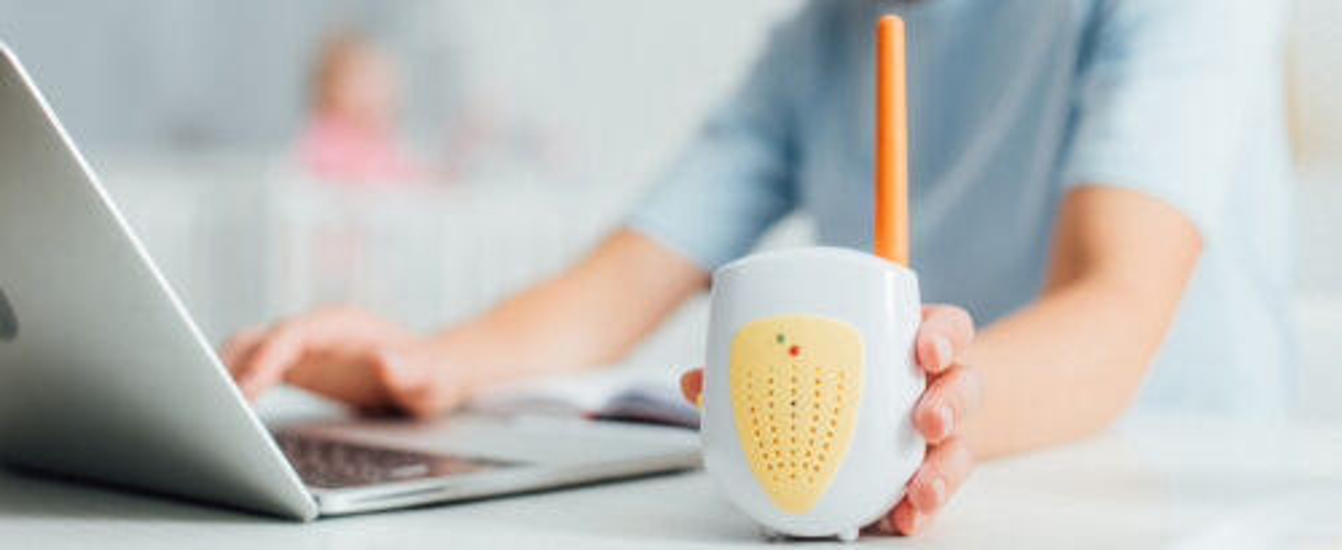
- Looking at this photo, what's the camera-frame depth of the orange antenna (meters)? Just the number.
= 0.769
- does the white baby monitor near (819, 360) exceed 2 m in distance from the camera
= no
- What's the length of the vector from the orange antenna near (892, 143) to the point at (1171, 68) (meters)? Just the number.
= 0.397
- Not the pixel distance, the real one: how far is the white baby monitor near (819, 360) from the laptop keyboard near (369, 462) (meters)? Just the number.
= 0.256
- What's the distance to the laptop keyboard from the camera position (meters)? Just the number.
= 0.920
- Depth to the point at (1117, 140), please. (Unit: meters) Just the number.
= 1.095
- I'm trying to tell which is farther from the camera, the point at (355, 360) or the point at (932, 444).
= point at (355, 360)
